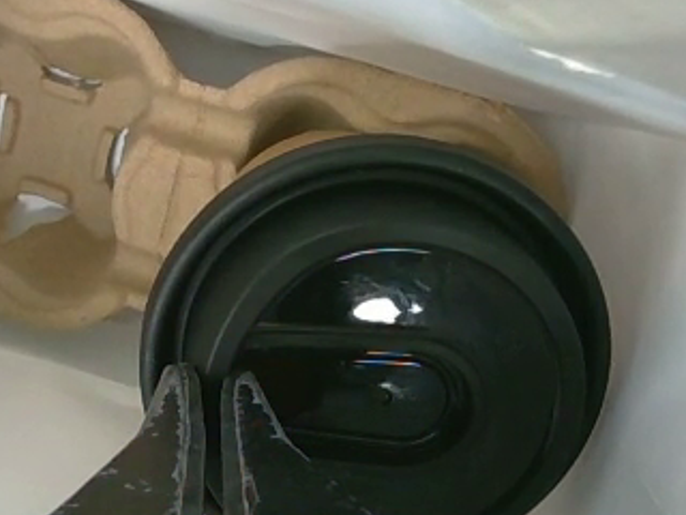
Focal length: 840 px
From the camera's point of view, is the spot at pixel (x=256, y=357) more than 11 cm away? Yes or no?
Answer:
Yes
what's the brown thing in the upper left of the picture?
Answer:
a molded cardboard cup carrier
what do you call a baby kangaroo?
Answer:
a joey
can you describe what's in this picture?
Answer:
a gripper's dark jaws are over a round, shiny black lid sitting in a brown molded cardboard carrier, with pale, glossy surfaces around it.
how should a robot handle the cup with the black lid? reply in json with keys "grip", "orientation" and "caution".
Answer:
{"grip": "gentle, around the cup body rather than the lid", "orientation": "keep upright", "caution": "it may hold hot liquid, and squeezing could pop the lid off"}
